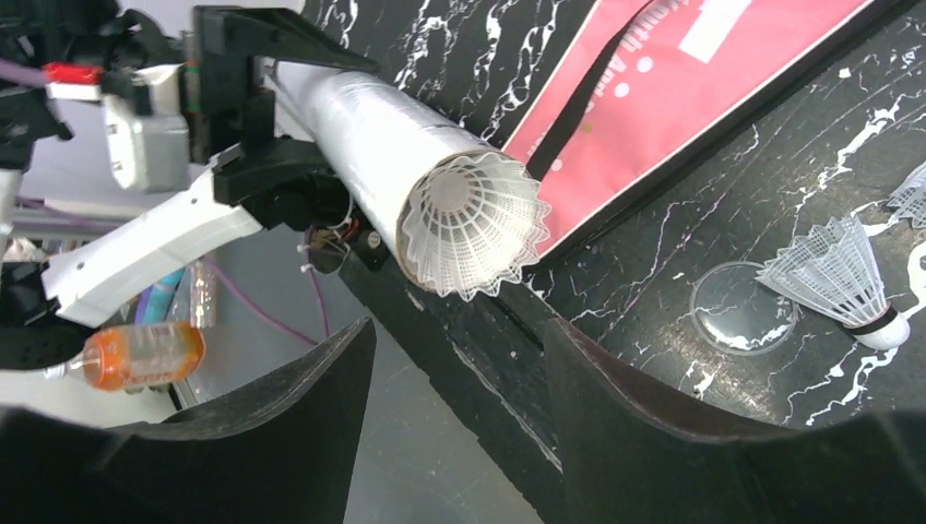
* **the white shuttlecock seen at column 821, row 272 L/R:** right
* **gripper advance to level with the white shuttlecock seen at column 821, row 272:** 11.4 centimetres
